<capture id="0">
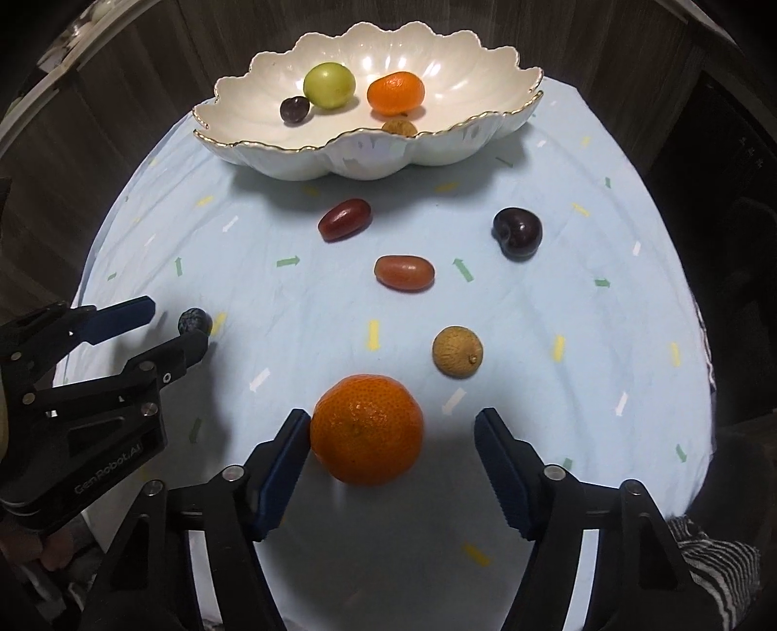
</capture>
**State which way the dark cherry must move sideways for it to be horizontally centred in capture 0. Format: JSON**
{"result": "left"}

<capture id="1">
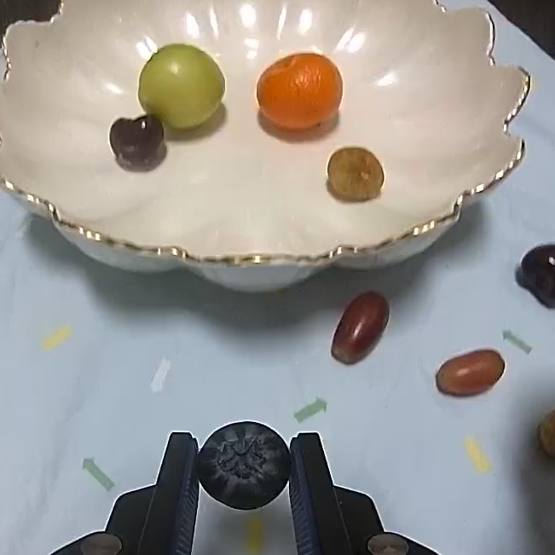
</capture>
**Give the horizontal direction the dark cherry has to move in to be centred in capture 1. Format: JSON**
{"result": "right"}

